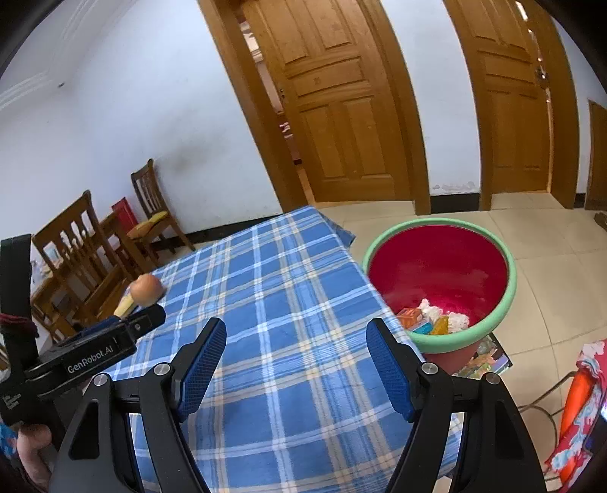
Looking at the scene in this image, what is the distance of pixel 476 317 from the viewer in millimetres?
375

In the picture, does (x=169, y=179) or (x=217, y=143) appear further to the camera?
(x=169, y=179)

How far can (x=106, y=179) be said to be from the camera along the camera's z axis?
1794 mm

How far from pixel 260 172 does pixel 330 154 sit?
0.52 meters

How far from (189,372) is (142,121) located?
2102mm

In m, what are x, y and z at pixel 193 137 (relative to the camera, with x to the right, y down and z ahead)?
(-0.743, -0.865, 1.379)

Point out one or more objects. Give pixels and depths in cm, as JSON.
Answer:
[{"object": "orange carton", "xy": [409, 317], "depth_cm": 44.1}, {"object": "yellow wrapper", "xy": [442, 325], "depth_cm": 37.6}, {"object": "red bin", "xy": [440, 266], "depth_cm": 40.7}]

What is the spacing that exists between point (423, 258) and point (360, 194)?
133.6cm

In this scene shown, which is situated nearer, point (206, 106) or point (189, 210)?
point (206, 106)

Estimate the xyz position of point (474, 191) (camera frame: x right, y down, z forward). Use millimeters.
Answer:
(1074, -417, 1088)

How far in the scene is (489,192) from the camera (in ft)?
3.41

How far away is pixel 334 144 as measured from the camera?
149.0 cm

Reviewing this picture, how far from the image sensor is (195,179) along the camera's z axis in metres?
1.62

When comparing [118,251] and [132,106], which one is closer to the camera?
[132,106]

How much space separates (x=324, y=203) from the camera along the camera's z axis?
184.3cm

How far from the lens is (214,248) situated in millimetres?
527

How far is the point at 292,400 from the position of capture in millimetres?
202
